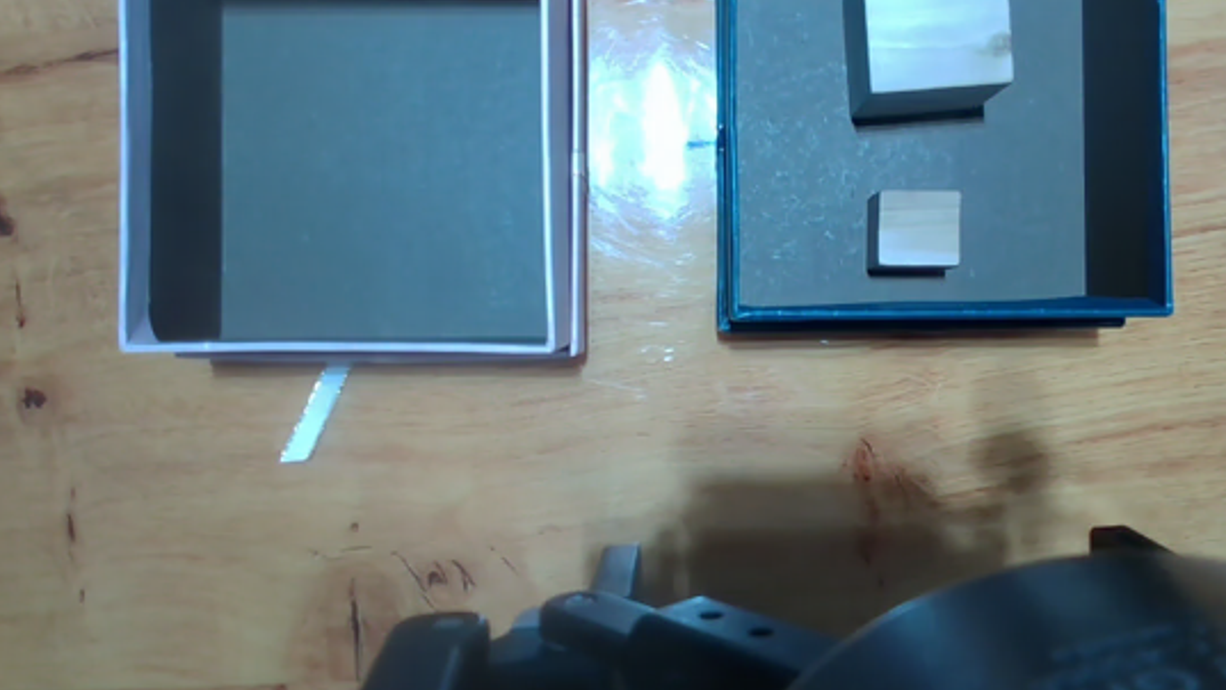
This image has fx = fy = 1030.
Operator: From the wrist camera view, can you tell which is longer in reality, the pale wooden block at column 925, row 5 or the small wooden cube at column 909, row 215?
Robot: the pale wooden block
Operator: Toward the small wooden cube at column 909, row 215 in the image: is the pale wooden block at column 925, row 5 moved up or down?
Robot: down
